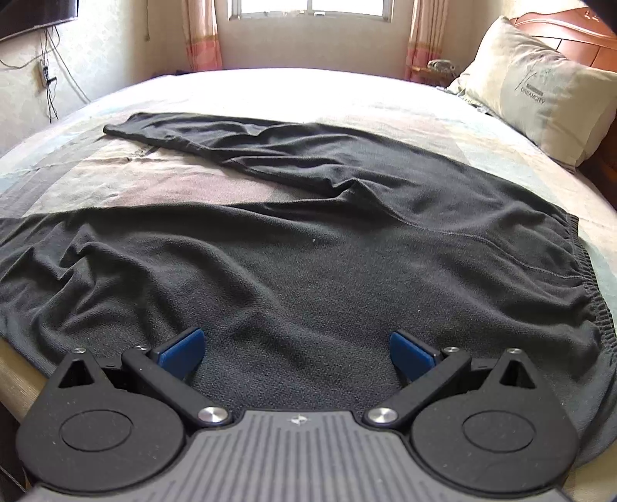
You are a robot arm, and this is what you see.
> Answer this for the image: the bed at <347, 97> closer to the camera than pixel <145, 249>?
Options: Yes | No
No
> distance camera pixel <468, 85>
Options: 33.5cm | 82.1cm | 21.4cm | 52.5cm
82.1cm
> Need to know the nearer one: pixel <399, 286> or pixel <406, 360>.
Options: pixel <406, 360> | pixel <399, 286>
pixel <406, 360>
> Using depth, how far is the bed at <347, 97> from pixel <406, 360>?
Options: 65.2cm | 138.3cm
65.2cm
